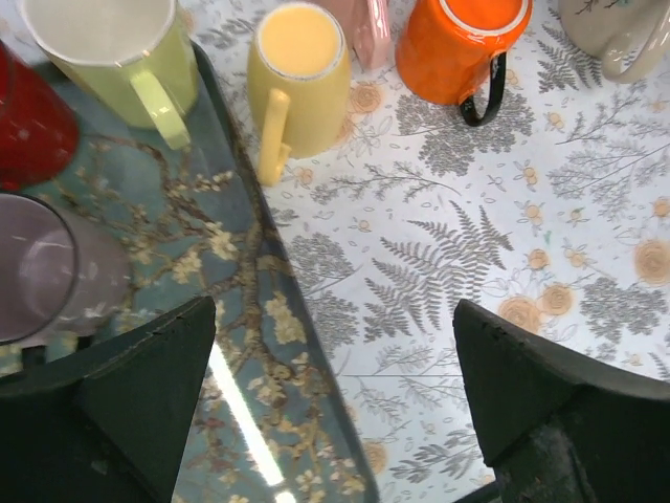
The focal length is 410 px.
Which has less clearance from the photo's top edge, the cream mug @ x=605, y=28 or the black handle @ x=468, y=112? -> The cream mug.
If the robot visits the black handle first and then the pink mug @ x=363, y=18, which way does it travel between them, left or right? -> Left.
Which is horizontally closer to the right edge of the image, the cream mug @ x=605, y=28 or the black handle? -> The cream mug.
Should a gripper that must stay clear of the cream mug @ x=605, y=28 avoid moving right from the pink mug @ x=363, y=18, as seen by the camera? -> Yes.
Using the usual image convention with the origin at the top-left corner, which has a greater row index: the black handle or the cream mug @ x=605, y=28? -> The black handle.
